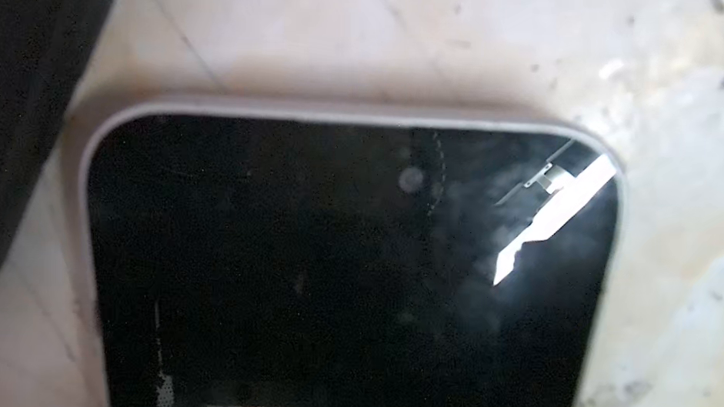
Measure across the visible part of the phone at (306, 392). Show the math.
Real size ≈ 7.0 cm
Endpoints: (109, 391), (574, 394)
Apparent size = √((574 - 109)² + (394 - 391)²) = 465 px
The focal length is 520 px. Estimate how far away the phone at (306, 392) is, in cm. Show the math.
Distance = focal length · real size / apparent size = 520 · 7.0 / 465 = 7.8 cm
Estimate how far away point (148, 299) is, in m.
0.073
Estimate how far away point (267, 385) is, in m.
0.078
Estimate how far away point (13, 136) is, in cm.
7.3
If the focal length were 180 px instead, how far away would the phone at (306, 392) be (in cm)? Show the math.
Distance = focal length · real size / apparent size = 180 · 7.0 / 465 = 2.7 cm
